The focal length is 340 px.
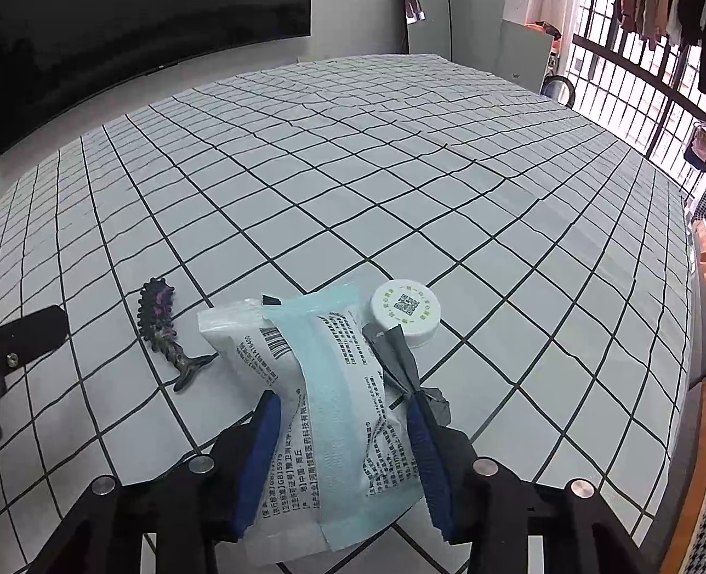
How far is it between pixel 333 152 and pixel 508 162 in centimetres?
19.5

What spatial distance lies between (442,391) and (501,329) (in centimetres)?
5.7

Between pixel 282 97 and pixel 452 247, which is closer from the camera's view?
pixel 452 247

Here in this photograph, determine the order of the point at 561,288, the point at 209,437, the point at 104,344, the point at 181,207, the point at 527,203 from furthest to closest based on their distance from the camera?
the point at 527,203 > the point at 181,207 > the point at 561,288 > the point at 104,344 > the point at 209,437

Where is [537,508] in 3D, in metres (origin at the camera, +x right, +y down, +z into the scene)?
(0.045, 0.051, 0.059)

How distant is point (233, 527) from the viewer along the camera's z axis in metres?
0.055

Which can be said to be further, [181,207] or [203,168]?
[203,168]

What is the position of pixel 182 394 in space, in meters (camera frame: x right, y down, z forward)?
(-0.084, 0.051, 0.144)

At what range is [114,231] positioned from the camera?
0.747 ft

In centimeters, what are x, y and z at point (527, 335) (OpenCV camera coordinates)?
(10.4, 2.6, 17.9)

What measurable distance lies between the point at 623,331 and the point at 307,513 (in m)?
0.238

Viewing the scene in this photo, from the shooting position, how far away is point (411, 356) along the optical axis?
150 mm

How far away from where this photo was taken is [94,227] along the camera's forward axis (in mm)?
233

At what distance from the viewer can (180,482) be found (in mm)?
61

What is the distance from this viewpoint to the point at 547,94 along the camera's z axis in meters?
2.347

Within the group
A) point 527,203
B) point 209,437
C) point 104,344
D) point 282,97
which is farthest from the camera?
point 282,97

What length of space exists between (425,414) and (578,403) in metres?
0.119

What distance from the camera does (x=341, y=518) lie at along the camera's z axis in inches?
3.71

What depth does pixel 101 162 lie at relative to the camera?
0.325 metres

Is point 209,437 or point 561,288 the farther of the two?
point 561,288

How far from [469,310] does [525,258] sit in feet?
0.256

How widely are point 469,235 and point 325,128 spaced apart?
217 millimetres

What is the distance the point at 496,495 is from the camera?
0.197 ft
